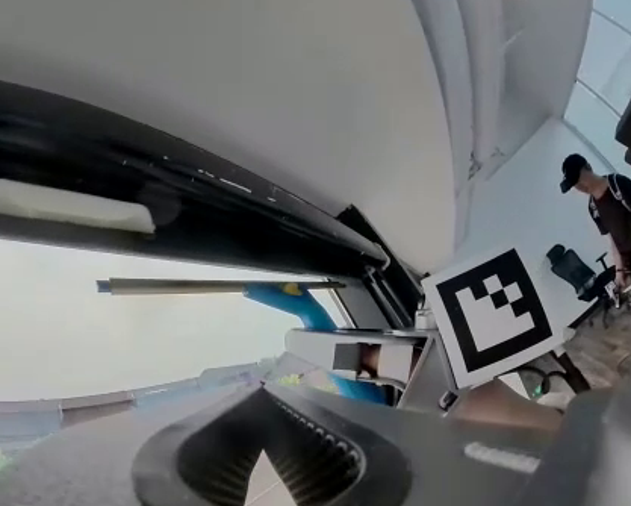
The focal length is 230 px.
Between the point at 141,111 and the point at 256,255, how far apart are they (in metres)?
0.166

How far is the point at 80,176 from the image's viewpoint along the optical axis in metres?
0.061

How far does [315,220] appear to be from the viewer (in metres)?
0.205

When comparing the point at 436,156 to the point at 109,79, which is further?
the point at 436,156

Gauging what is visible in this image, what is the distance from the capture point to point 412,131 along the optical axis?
0.375 metres

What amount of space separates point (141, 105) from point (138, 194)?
131 millimetres

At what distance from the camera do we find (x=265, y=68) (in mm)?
185

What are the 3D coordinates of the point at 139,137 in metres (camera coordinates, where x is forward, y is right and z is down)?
(0.083, -0.080, -0.059)

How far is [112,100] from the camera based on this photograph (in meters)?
0.122

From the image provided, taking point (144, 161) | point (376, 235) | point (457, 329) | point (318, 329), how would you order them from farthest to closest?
point (376, 235), point (318, 329), point (457, 329), point (144, 161)

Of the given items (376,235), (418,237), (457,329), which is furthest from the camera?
(418,237)

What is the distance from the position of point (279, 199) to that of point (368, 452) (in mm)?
152

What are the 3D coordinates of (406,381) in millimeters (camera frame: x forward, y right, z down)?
(130, 59, 76)

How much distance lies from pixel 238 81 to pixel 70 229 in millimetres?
197

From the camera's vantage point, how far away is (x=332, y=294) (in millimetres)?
417

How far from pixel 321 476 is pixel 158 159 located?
5.86 inches

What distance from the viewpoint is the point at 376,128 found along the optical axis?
0.328 meters

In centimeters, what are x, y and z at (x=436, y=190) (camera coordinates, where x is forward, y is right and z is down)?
(62.8, 34.0, -17.5)

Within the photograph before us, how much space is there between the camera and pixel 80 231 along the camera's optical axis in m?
0.061

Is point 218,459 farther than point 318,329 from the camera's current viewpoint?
No

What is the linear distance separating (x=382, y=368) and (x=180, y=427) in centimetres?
12.2

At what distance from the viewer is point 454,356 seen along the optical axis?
4.13 inches

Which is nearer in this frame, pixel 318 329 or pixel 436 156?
pixel 318 329
